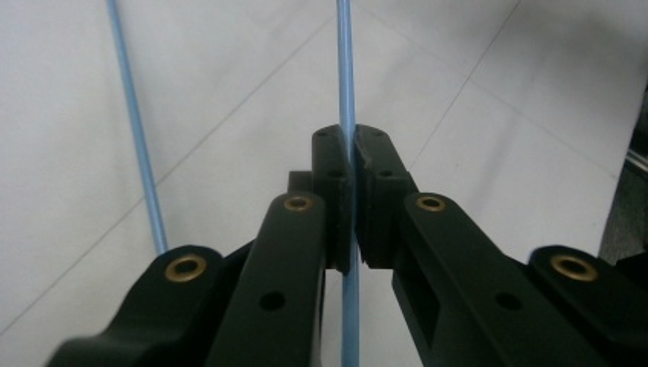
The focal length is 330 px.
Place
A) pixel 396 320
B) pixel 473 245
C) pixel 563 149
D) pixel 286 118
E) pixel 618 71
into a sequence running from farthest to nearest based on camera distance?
1. pixel 618 71
2. pixel 563 149
3. pixel 286 118
4. pixel 396 320
5. pixel 473 245

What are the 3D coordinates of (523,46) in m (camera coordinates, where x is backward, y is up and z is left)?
(-0.229, 0.095, -0.139)

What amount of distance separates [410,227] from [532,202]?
14.4cm

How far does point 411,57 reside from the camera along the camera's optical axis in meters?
0.208

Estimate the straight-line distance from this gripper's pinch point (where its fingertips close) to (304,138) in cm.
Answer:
7.1

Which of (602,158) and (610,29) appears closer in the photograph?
(602,158)

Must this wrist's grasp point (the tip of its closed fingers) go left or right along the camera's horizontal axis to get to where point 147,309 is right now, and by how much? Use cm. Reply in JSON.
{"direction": "left", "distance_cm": 3.4}

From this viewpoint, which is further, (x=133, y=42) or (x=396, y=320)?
(x=133, y=42)

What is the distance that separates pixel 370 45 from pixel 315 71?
43 mm

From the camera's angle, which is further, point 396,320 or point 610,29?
point 610,29

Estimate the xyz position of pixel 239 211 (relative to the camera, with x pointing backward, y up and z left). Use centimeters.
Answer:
(-15.4, -1.3, 3.9)

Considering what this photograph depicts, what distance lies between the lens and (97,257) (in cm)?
13.6

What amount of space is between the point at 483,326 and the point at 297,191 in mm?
52

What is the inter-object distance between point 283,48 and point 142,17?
8.0 centimetres

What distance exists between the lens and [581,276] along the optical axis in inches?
2.41

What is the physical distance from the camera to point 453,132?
19.2 cm

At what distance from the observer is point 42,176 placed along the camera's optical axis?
0.473 ft

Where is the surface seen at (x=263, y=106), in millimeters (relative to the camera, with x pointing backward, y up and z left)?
(-177, 41, 32)

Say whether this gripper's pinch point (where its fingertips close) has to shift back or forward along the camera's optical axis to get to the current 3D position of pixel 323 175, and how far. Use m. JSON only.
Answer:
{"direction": "back", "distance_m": 0.019}

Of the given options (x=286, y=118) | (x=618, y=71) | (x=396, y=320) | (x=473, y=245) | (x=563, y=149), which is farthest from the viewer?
(x=618, y=71)

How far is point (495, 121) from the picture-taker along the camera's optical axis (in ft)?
0.656

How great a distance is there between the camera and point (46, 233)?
0.136 m

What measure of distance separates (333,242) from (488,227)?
11.7cm

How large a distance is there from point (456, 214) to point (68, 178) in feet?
0.525

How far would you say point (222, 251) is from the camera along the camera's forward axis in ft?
0.476

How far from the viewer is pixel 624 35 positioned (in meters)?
0.251

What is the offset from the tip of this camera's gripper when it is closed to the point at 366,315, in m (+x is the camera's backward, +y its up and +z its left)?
(-0.038, -0.063, -0.014)
